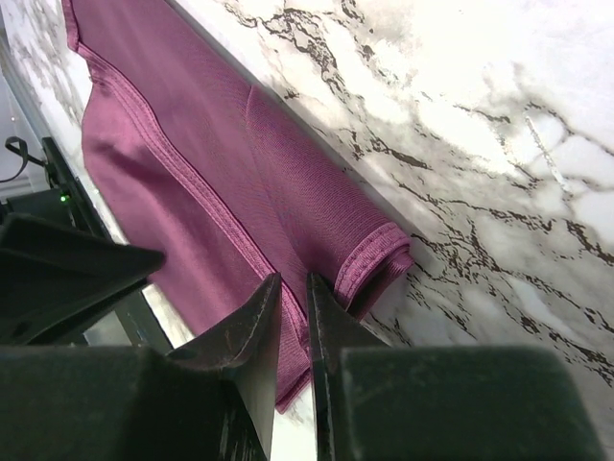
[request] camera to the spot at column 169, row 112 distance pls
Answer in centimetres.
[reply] Estimated at 19.1 centimetres.
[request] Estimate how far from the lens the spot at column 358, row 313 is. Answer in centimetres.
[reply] Approximately 13.0 centimetres.
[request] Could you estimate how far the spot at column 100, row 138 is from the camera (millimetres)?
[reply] 274 millimetres, roughly.
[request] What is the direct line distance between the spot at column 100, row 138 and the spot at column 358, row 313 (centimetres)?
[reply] Somewhere around 24.3 centimetres.
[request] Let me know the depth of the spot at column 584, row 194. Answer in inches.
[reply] Somewhere near 3.1 inches.
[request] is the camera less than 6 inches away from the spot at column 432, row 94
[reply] Yes
